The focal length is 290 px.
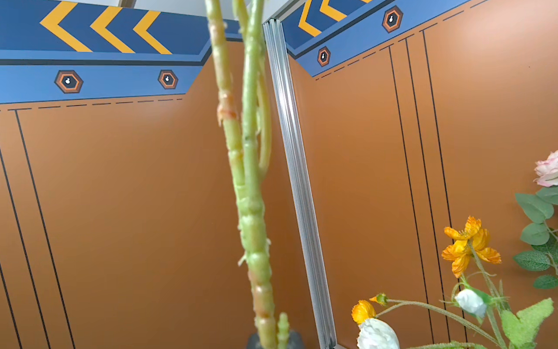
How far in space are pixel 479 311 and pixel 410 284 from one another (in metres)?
0.568

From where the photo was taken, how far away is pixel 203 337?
0.722 metres

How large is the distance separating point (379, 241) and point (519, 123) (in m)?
0.377

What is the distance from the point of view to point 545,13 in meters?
0.439

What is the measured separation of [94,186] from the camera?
60.4 cm

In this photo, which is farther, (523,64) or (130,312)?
(130,312)

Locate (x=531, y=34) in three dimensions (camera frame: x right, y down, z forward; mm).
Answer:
(385, -199, 454)

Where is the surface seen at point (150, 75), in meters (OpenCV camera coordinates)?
(-0.296, -0.212, 0.679)

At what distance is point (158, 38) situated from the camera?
69.4 centimetres

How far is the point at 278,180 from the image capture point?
2.891 feet

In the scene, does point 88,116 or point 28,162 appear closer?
point 28,162

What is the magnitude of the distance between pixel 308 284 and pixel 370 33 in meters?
0.685

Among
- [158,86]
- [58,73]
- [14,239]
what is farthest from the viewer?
[158,86]

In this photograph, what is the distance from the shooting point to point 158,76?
2.259 ft

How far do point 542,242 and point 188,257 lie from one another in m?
0.669

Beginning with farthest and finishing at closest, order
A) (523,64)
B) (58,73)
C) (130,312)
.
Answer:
(130,312) → (58,73) → (523,64)

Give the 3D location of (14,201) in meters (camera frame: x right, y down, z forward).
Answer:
(-0.483, 0.046, 0.530)

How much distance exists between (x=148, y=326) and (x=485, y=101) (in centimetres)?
79.4

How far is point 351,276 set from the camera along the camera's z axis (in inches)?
32.99

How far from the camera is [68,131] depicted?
0.583 metres

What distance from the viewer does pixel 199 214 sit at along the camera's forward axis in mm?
731

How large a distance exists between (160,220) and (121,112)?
24.0cm
